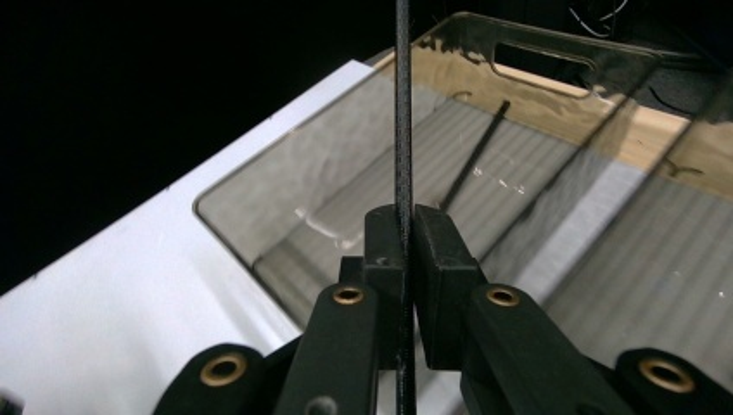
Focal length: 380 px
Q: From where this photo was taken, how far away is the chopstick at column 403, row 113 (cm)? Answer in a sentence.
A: The range from the camera to the chopstick at column 403, row 113 is 10.0 cm.
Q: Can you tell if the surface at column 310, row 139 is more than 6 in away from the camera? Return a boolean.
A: true
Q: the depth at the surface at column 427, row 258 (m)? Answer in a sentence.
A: Looking through the camera, the surface at column 427, row 258 is about 0.079 m away.
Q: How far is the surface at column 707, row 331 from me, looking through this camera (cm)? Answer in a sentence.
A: The surface at column 707, row 331 is at a depth of 19.4 cm.
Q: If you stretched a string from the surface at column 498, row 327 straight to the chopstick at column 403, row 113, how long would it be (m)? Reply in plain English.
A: Straight-line distance, the surface at column 498, row 327 to the chopstick at column 403, row 113: 0.061 m.
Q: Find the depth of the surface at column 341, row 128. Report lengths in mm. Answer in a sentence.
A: The distance between the lens and the surface at column 341, row 128 is 282 mm.
